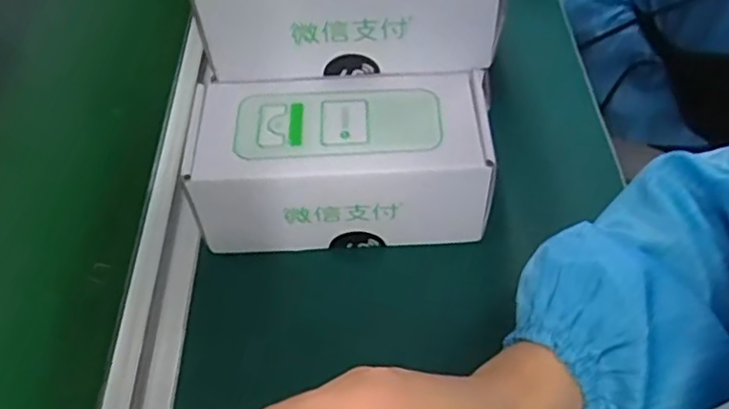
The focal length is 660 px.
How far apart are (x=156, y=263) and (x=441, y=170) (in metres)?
0.187

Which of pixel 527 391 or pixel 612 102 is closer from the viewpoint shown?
pixel 527 391

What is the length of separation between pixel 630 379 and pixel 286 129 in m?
0.237

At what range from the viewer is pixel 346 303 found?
441 millimetres

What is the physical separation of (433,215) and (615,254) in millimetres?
117

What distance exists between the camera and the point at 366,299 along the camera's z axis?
0.441 m

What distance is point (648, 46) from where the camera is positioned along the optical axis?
0.789 meters

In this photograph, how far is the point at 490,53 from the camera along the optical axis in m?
0.434

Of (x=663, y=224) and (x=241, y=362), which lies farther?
(x=241, y=362)

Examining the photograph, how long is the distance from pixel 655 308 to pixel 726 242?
2.39 inches

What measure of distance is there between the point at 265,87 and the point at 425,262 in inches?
6.22

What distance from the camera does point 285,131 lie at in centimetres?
40.7

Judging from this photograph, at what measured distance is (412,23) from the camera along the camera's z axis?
41.1 centimetres

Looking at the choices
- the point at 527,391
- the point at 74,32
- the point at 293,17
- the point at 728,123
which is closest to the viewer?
the point at 527,391

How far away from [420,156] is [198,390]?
0.656 feet

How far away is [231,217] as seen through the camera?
0.420 metres

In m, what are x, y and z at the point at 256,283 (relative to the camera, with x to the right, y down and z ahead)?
(-0.071, 0.052, 0.437)

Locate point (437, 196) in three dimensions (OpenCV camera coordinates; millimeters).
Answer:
(45, -5, 406)

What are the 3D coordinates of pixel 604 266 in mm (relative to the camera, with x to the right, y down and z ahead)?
(123, 32, 339)

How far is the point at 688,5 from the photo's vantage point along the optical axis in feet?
2.295

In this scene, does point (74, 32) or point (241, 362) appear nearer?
point (241, 362)

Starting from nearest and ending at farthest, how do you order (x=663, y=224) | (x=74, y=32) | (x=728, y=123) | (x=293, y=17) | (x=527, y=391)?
(x=527, y=391) < (x=663, y=224) < (x=293, y=17) < (x=74, y=32) < (x=728, y=123)

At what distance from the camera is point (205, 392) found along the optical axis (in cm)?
41.4
